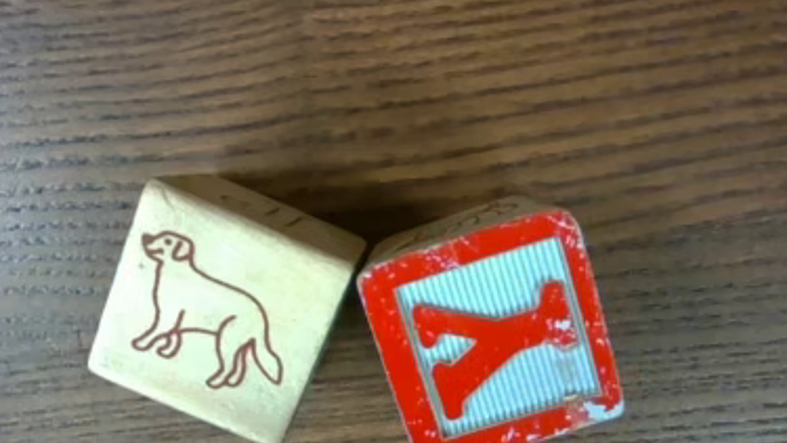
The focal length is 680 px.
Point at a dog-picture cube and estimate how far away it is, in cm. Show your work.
Pixel: (217, 307)
Edges: (119, 260), (322, 345)
Apparent size = sqrt((322 - 119)^2 + (345 - 260)^2) = 220 px
Real size: about 3.0 cm
Distance from the camera = focal length * real size / apparent size = 680 * 3.0 / 220 = 9.3 cm
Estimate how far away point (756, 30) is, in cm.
10.7
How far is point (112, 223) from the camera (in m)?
0.121
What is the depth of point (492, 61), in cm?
11.1
